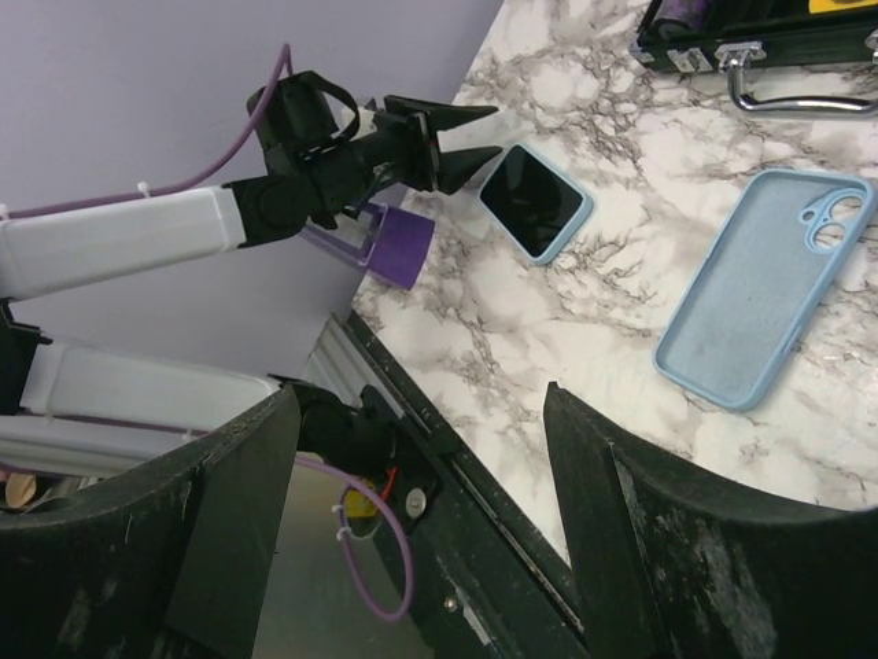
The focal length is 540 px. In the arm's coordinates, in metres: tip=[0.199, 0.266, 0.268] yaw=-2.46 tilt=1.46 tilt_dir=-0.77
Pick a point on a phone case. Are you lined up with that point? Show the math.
Phone case: at (766, 273)
Where the gripper would land if lowered vertically: (780, 520)
Offset right in the image ≈ 0.039 m, ignoring height (the point only appears left of the landing spot because of the viewpoint)
Offset up in the image ≈ 0.141 m
Image right, in the arm's axes = (cos(yaw), sin(yaw)) = (cos(-2.46), sin(-2.46)) = (-0.777, -0.630)
Image up, in the arm's axes = (-sin(yaw), cos(yaw)) = (0.630, -0.777)
Move = offset right × image right + offset up × image up = 0.039 × (-0.777, -0.630) + 0.141 × (0.630, -0.777) = (0.059, -0.134) m
Target = tip + move = (0.199, 0.266) + (0.059, -0.134) = (0.258, 0.132) m
Distance to move = √(0.059² + (-0.134)²) = 0.146 m
Lined up (within 0.02 m)? 0.146 ≥ 0.02, so no
